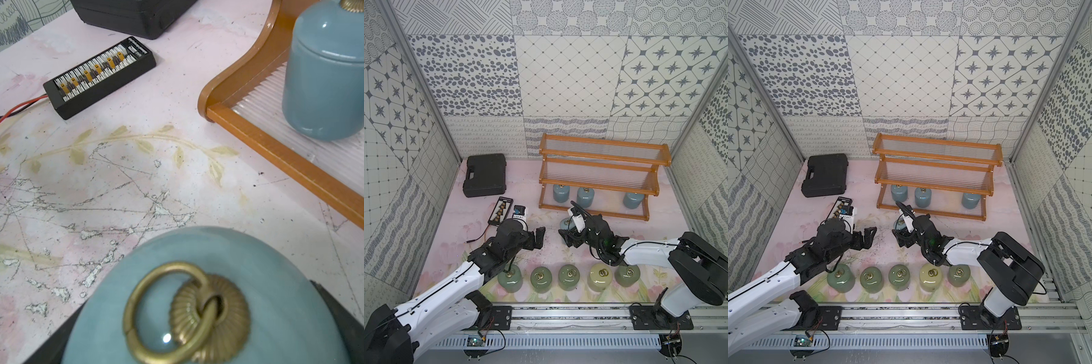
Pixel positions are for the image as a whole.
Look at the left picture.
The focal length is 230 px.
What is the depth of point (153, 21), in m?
0.341
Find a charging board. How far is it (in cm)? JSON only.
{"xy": [99, 75], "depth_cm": 30.5}
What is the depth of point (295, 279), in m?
0.072
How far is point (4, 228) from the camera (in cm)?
22.3
